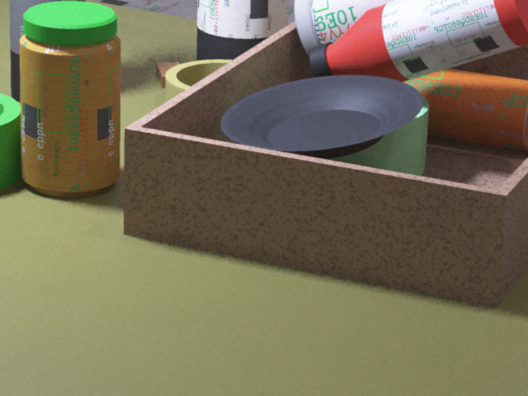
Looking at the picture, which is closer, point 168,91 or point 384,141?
point 384,141

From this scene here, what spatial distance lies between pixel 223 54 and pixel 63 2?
0.867ft

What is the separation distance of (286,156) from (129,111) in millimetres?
332

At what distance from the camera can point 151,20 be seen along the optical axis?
1.79 metres

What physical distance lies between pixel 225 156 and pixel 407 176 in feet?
0.40

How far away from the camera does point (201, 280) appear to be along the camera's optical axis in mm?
1242

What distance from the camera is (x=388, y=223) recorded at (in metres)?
1.23

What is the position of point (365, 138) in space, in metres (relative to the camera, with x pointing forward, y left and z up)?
(1.327, -0.069, 0.041)

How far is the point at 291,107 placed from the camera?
138.7 cm

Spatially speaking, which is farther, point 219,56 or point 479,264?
point 219,56

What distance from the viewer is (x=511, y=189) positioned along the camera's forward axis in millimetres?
1200

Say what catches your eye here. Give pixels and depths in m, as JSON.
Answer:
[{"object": "bottle", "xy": [423, 38], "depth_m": 1.388}, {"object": "jar", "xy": [70, 98], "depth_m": 1.338}]

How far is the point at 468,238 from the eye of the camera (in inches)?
47.58

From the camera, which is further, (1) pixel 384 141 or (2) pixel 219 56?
(2) pixel 219 56

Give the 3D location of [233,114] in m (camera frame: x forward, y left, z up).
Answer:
(1.365, 0.022, 0.058)

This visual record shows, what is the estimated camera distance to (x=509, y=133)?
1.46 m

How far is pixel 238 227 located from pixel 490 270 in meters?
0.17

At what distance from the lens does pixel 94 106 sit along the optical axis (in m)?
1.35
